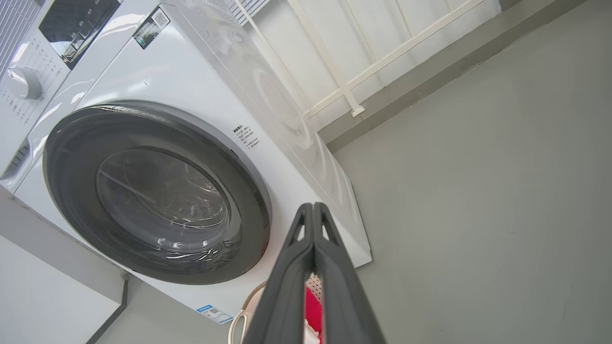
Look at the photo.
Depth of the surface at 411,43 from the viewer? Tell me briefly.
Depth: 109.3 cm.
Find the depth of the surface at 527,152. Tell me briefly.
57.5 cm, roughly.
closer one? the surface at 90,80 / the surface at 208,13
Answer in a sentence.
It's the surface at 90,80.
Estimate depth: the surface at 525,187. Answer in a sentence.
It's about 51.4 cm away.
